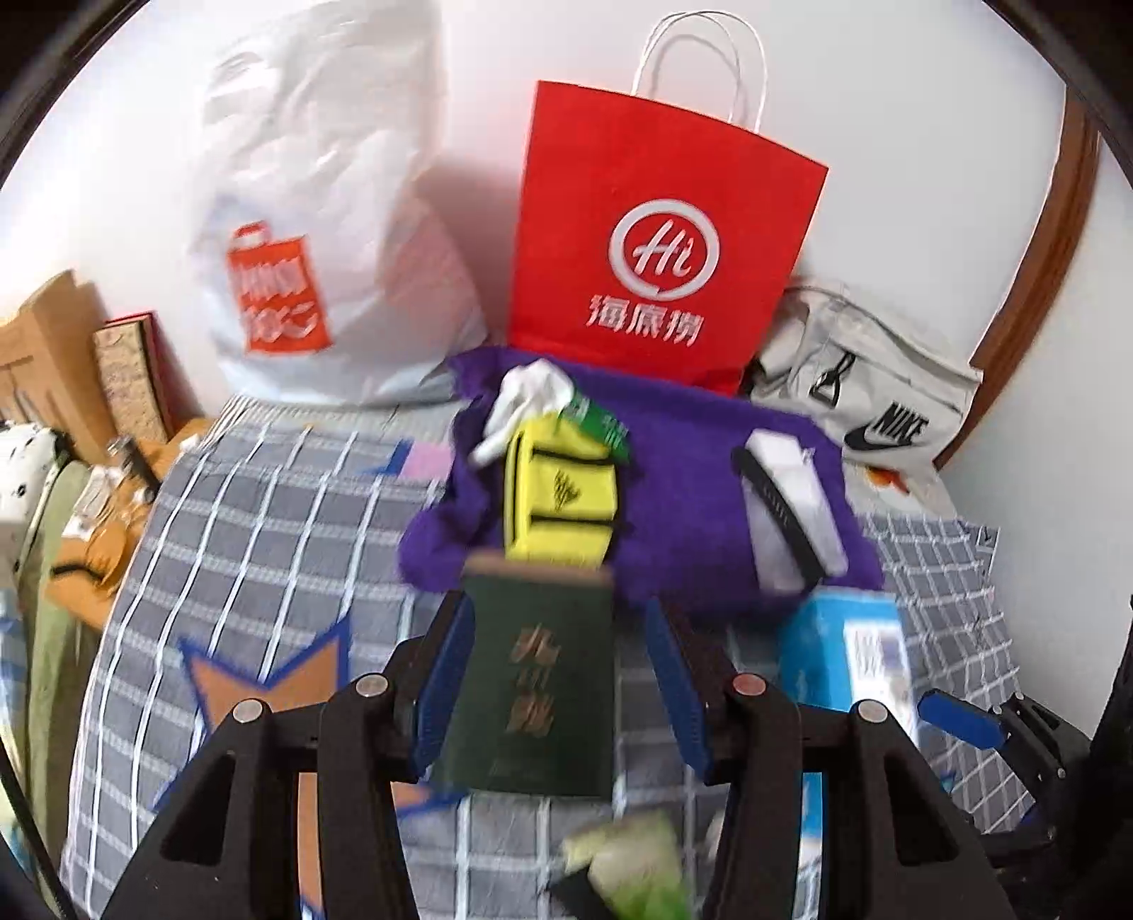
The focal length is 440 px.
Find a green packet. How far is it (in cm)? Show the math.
Location: (595, 423)
Opposite edges: (570, 402), (629, 450)
Apparent span = √((629 - 570)² + (450 - 402)²) = 76 px
Real span ≈ 5.5 cm
Depth = focal length × real span / apparent span = 440 × 5.5 / 76 = 31.8 cm
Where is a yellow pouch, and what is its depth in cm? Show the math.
Location: (560, 480)
Opposite edges: (504, 483), (617, 495)
Apparent span = √((617 - 504)² + (495 - 483)²) = 114 px
Real span ≈ 7.6 cm
Depth = focal length × real span / apparent span = 440 × 7.6 / 114 = 29.3 cm
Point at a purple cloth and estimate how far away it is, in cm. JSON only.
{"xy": [682, 544], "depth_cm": 31.0}
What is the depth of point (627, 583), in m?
0.250
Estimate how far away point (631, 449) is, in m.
0.363
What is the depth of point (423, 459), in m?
0.325
